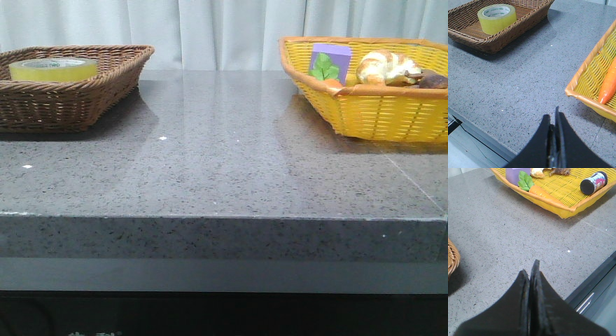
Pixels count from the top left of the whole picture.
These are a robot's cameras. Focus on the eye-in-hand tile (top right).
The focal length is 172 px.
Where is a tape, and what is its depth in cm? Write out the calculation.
Position in the image: (496, 18)
Endpoints: (480, 23), (515, 12)
Size in pixels = √((515 - 480)² + (23 - 12)²) = 37 px
Real size ≈ 10.7 cm
Distance from the camera = focal length × real size / size in pixels = 172 × 10.7 / 37 = 49.7 cm
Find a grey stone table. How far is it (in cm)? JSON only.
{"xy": [524, 80], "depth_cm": 39.5}
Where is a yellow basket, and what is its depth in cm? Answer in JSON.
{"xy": [580, 78], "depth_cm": 30.3}
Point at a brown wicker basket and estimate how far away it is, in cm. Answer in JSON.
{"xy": [524, 26], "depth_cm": 50.4}
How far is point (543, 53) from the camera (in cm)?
46.8
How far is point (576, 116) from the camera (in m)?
0.321
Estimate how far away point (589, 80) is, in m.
0.325
